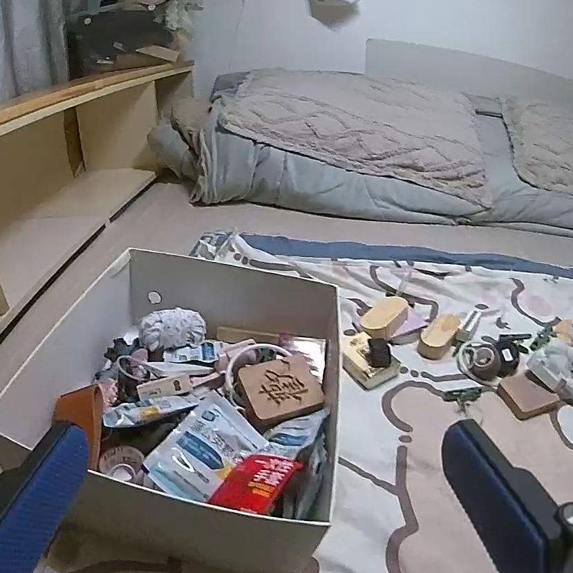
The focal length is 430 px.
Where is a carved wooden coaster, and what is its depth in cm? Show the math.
Pixel: (281, 388)
Endpoints: (247, 400), (315, 379)
Size in pixels = sqrt((315 - 247)^2 + (400 - 379)^2) = 71 px
Real size ≈ 7.4 cm
Distance from the camera = focal length * real size / size in pixels = 430 * 7.4 / 71 = 44.8 cm
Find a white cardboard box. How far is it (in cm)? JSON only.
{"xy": [197, 511], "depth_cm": 24.6}
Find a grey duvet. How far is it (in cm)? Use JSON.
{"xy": [289, 175], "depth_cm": 93.3}
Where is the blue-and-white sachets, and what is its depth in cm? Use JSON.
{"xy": [197, 449], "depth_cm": 33.0}
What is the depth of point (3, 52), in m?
0.732
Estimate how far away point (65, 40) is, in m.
0.967
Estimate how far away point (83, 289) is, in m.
0.664
